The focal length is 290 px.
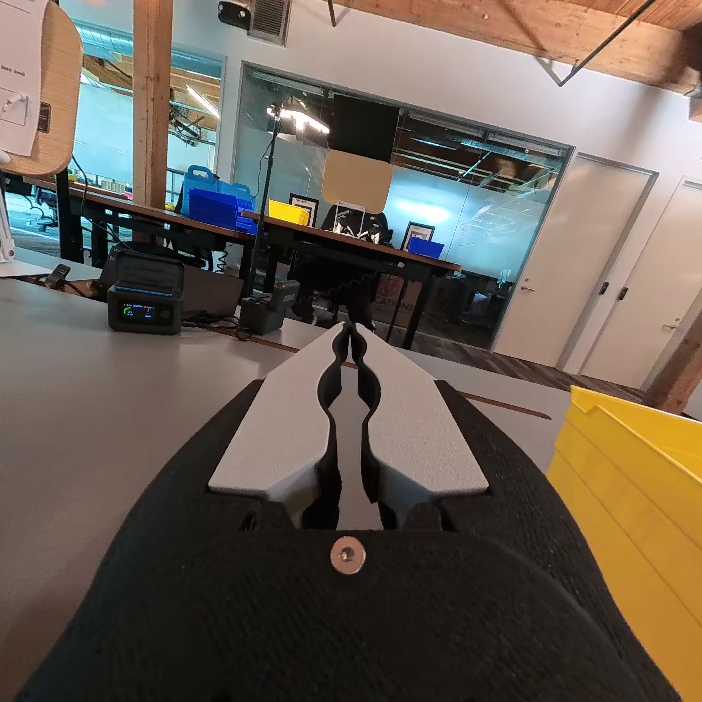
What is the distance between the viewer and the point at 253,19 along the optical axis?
3.029 metres

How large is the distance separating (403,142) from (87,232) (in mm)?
3457

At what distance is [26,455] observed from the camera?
17.6cm

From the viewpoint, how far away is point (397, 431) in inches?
3.07

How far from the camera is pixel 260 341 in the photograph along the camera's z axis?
0.444 m

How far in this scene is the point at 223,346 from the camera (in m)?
0.393

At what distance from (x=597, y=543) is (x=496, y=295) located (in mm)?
4101

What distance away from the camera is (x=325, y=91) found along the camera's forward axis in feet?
10.767

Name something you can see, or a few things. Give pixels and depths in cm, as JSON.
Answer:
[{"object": "yellow bin", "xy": [626, 475], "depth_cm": 16.4}, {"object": "charger case", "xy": [146, 304], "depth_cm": 35.6}, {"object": "smaller black dock", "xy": [265, 309], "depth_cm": 45.2}]

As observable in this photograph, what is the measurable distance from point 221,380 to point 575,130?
4.471 meters

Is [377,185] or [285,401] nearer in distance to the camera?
[285,401]

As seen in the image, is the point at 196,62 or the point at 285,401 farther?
the point at 196,62

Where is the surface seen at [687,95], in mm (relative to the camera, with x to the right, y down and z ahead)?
(3408, -2586, 2983)

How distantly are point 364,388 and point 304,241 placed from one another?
1724mm

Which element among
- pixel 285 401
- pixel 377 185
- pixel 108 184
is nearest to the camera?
pixel 285 401

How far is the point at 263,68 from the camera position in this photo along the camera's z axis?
3.194 meters

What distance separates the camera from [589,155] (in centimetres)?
318.9

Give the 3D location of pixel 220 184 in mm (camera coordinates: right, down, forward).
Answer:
(-841, -1074, 1896)
